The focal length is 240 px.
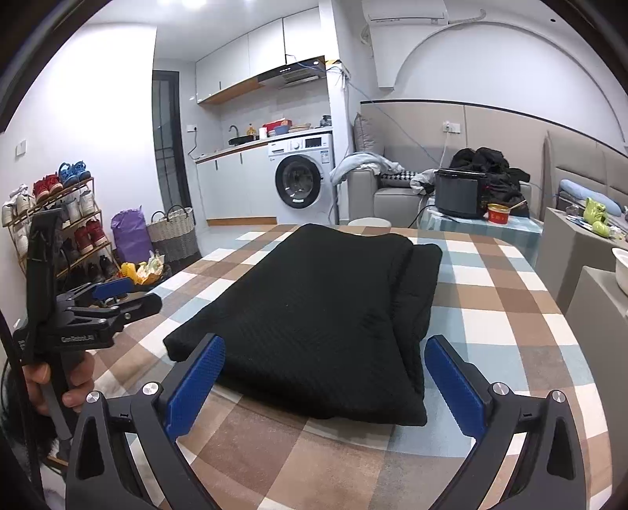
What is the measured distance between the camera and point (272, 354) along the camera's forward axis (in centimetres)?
20.4

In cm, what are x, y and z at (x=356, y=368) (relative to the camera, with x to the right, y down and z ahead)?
(2.8, 8.1, 18.4)

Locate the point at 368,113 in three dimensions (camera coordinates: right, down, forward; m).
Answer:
(0.557, -1.941, 2.467)

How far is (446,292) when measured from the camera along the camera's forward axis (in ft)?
1.07

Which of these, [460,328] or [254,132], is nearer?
[460,328]

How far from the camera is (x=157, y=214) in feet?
6.10

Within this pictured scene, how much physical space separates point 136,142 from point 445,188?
2.49 metres

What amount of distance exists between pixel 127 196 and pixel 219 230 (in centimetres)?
158.0

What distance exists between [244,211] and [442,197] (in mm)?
2597

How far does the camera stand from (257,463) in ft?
0.44

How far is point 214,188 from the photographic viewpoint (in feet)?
10.31

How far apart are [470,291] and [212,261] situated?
1.724 feet

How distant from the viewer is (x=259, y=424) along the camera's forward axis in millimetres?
170

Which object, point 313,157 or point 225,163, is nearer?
point 313,157

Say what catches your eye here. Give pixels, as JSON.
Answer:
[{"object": "shoe rack", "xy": [82, 218]}, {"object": "black knitted garment", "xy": [314, 314]}]

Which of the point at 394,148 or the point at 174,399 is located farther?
the point at 394,148

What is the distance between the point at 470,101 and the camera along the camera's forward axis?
78.79 inches

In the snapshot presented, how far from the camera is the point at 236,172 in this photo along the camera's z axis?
2.84 metres
